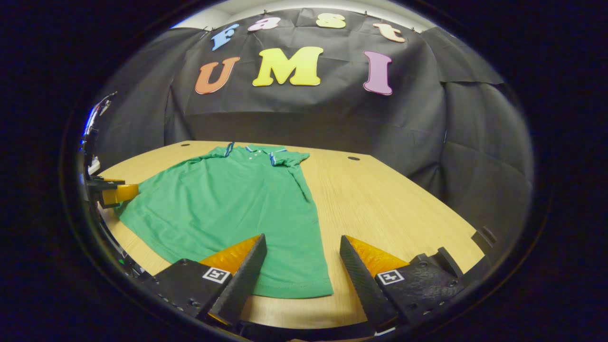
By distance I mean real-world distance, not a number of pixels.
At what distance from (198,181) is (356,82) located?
77.0cm

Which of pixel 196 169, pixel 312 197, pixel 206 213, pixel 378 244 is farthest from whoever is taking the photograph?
pixel 196 169

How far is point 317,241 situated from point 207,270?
14.2 cm

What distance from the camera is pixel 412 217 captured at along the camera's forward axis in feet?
0.751

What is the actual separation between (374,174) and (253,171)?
359 mm

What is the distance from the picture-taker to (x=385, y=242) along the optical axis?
17.2 cm

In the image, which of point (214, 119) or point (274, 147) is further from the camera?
point (214, 119)

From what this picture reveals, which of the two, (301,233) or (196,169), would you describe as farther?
(196,169)

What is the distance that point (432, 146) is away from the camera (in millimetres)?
573

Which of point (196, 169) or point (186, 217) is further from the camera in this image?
point (196, 169)

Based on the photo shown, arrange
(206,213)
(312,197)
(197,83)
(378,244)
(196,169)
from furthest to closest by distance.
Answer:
(197,83)
(196,169)
(312,197)
(206,213)
(378,244)

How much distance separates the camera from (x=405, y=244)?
0.164 meters

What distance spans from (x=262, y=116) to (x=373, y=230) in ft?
2.370

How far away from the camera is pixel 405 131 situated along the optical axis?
0.624 m

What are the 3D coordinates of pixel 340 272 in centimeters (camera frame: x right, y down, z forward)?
(3.8, 11.9, 13.0)

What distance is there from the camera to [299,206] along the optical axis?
0.842 ft

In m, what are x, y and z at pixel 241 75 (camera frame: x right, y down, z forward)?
(-0.361, -0.633, 0.621)

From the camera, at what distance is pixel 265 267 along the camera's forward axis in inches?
5.09

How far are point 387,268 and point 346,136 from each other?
71.8 cm

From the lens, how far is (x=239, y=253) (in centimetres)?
10.2

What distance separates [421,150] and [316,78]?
0.670 metres

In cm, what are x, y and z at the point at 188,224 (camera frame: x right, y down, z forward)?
(-17.3, 8.4, 16.4)

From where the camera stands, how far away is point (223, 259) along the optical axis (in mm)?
88
